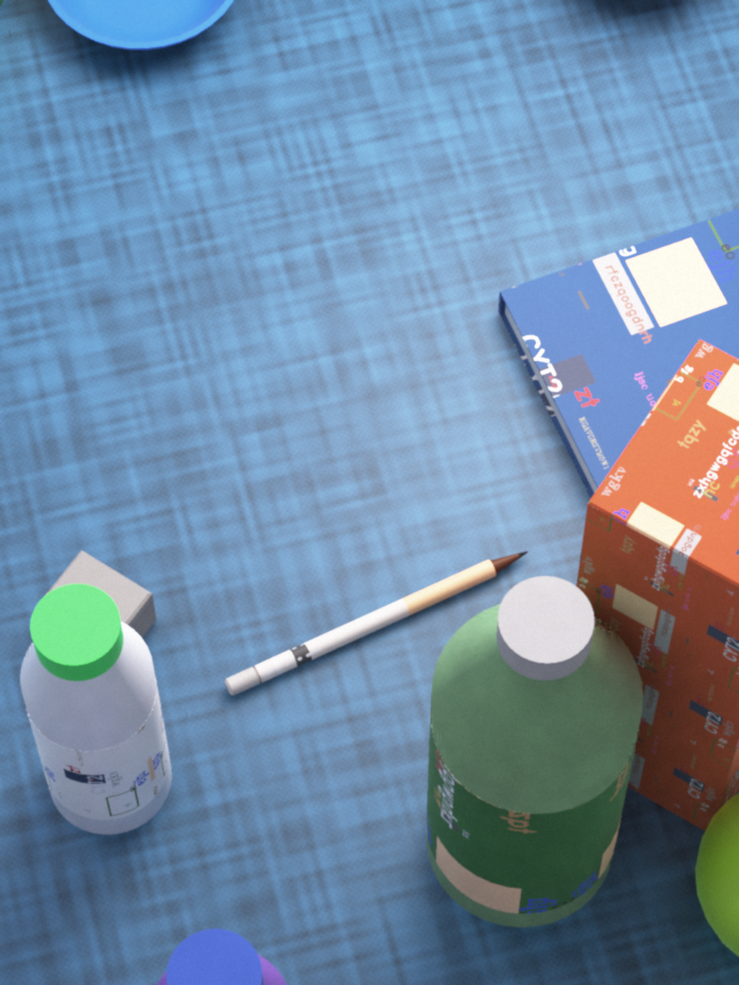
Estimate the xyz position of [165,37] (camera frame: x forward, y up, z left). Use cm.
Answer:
(120.3, 19.5, 8.7)

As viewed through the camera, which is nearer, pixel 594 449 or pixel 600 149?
pixel 594 449

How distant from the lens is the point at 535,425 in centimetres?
112.1

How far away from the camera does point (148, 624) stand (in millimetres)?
1075

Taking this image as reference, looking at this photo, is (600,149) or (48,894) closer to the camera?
(48,894)

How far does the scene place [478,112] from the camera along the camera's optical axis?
1193mm

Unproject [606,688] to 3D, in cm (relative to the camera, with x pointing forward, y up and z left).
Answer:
(90.0, -6.3, -7.6)

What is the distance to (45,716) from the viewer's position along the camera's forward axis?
0.96 meters

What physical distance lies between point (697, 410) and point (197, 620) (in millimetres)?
262

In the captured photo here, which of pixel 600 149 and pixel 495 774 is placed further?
pixel 600 149

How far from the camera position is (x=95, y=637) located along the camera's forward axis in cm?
93.0

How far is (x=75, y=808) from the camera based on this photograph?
3.355 feet

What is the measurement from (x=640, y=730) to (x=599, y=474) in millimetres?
130

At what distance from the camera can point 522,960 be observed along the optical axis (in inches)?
40.02

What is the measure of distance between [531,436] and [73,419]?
18.4 centimetres

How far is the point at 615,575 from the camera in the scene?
912mm

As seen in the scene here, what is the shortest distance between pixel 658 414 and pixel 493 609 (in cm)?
8.9

